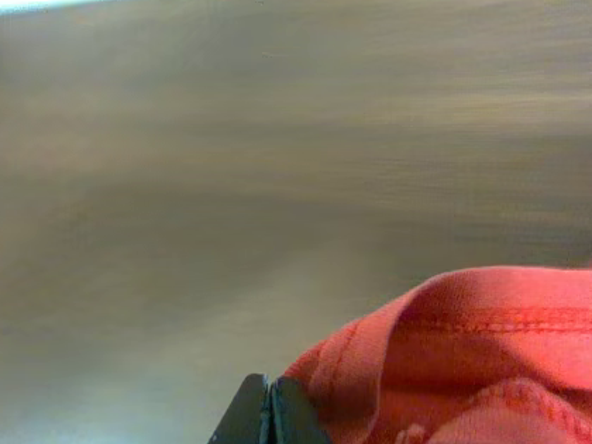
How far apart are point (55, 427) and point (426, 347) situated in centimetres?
23.1

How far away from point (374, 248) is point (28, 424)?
9.06 inches

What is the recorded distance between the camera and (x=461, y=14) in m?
0.24

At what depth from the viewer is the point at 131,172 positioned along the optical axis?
290mm

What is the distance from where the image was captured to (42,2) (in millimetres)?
377

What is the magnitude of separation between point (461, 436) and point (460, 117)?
0.15m

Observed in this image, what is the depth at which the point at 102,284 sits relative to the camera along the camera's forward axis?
27.3 centimetres

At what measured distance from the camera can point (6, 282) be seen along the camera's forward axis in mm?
302

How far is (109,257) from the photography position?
0.909ft

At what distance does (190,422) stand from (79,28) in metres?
0.30

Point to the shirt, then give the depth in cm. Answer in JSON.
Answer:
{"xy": [527, 351], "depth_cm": 13.2}

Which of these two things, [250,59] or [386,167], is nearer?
[386,167]

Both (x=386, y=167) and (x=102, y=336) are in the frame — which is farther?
(x=102, y=336)

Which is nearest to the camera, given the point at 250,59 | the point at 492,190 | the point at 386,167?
the point at 492,190

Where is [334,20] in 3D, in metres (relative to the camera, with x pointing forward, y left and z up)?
(0.269, -0.022, 0.117)

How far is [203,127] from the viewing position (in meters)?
0.28

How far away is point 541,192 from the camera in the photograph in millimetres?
205

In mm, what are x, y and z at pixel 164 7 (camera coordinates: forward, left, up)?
(323, 94, 153)
